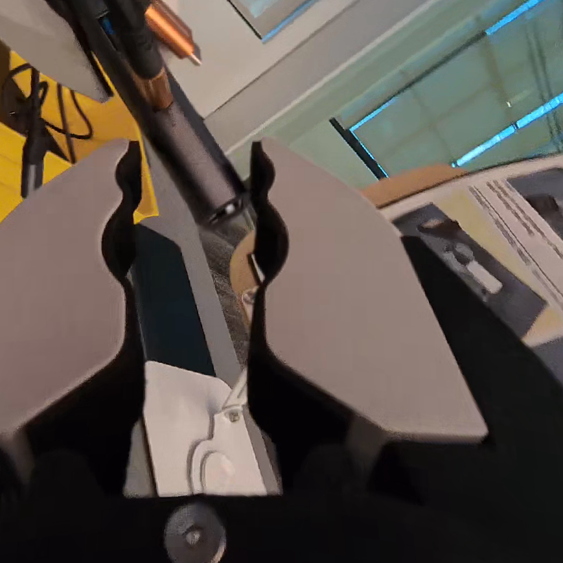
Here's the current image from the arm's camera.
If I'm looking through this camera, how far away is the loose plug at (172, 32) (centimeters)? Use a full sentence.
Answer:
From where the picture was taken, the loose plug at (172, 32) is about 13.7 centimeters away.
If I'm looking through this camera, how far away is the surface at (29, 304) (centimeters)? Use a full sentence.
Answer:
From where the picture was taken, the surface at (29, 304) is about 7.8 centimeters away.
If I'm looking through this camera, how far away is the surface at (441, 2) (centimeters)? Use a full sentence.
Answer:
From where the picture was taken, the surface at (441, 2) is about 336.3 centimeters away.
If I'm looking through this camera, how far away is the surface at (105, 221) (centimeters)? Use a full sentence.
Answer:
From where the picture was taken, the surface at (105, 221) is about 9.4 centimeters away.
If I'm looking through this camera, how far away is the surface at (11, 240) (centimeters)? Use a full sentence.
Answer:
From where the picture was taken, the surface at (11, 240) is about 8.8 centimeters away.
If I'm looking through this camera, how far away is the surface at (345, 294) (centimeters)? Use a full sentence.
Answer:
From where the picture was taken, the surface at (345, 294) is about 8.7 centimeters away.
